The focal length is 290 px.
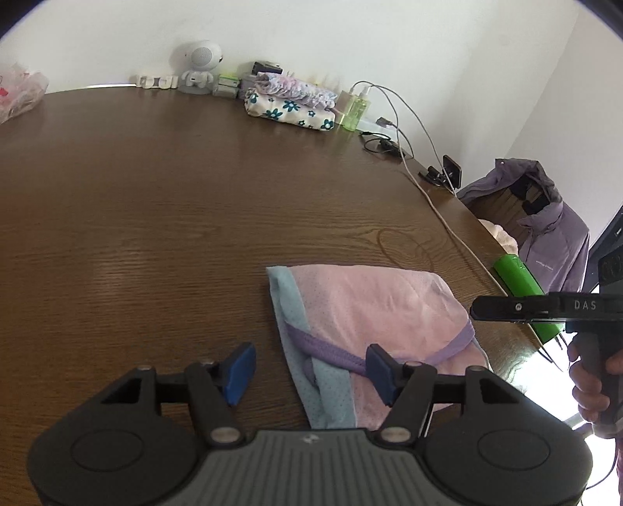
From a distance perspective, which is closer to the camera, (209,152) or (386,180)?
(209,152)

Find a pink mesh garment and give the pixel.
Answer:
[370,308]

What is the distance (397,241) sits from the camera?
0.329 meters

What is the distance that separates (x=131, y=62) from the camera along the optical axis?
0.433m

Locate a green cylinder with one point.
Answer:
(522, 292)

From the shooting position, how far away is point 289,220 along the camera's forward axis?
0.916 feet

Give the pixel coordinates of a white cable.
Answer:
(440, 218)

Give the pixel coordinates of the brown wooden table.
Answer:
(156, 234)

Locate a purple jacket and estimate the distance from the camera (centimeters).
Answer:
(545, 230), 68.1 centimeters

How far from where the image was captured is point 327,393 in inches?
6.01

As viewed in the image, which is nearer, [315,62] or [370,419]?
[370,419]

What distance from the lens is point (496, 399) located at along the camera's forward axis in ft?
0.235

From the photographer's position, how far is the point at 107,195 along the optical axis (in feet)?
0.698

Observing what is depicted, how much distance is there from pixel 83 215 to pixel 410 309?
28.2 centimetres

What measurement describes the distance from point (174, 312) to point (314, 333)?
0.089 metres

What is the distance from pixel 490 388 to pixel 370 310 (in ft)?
0.399

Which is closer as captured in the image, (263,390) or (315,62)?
(263,390)

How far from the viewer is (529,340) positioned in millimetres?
305

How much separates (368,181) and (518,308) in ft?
1.033

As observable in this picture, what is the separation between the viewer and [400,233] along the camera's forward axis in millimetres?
349

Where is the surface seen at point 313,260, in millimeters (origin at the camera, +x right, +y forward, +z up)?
(2, 250, 18)

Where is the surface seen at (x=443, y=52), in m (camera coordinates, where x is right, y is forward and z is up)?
(0.421, 0.635, 0.729)
